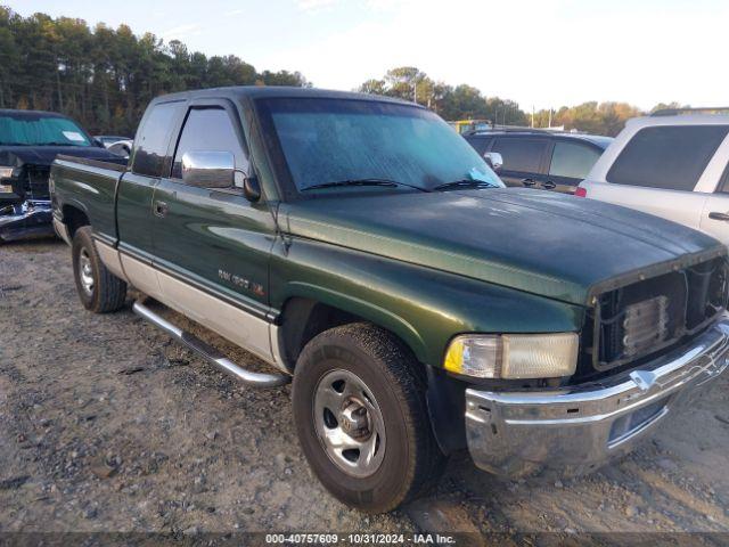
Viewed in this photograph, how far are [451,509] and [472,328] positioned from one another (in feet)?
3.49

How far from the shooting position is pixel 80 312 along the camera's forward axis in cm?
543

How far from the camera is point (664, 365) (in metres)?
2.37

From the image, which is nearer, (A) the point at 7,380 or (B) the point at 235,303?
(B) the point at 235,303

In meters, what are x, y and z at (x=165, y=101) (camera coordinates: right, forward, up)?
(-1.42, 4.19, 1.23)

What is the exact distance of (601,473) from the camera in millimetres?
3014

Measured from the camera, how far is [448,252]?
2.34 meters

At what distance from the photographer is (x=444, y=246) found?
237cm

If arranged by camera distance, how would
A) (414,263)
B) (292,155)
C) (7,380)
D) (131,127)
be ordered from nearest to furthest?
(414,263) → (292,155) → (7,380) → (131,127)

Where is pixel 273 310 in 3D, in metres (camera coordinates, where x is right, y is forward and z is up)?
(-0.46, 2.95, -0.19)

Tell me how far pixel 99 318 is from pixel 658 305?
15.0 ft

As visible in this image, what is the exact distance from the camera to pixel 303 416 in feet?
9.26

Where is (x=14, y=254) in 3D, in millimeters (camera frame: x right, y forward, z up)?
(-4662, 7785, 250)

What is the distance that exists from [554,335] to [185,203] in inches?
94.4

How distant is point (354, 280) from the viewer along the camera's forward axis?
2484 mm

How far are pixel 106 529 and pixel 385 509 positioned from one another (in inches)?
47.4

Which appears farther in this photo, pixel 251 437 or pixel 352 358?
pixel 251 437

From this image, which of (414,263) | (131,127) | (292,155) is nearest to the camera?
(414,263)

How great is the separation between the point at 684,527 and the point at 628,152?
3.56 metres

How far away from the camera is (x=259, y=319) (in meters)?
3.04

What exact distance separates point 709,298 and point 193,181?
8.76 ft

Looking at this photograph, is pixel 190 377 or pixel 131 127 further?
pixel 131 127

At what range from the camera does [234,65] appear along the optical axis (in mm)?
67812
